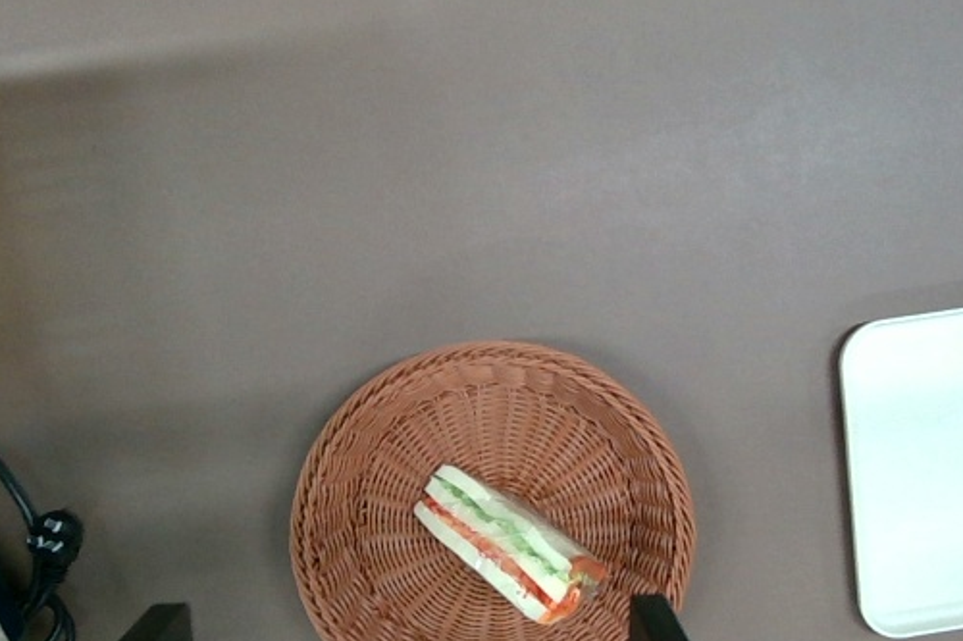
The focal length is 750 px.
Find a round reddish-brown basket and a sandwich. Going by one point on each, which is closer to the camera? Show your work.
Round reddish-brown basket: pixel (374, 464), depth ~ 57.7 cm
Sandwich: pixel (511, 545), depth ~ 49.8 cm
Comparison: 49.8 < 57.7
Closer to the camera: sandwich
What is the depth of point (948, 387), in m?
0.593
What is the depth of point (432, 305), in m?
0.574
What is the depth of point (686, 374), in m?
0.588
